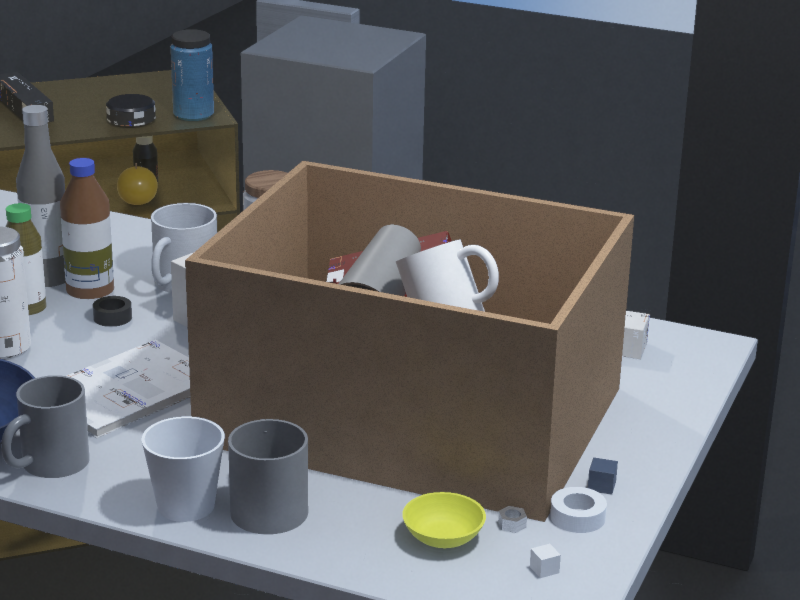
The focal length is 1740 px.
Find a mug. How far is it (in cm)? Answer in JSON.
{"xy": [268, 482], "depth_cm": 171.4}
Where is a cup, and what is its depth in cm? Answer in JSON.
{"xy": [184, 466], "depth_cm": 171.7}
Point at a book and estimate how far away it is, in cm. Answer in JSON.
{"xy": [133, 386], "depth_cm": 198.1}
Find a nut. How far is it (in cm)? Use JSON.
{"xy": [512, 519], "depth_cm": 174.9}
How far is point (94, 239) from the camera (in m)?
2.171
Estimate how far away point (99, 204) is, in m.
2.160
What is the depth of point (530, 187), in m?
4.959
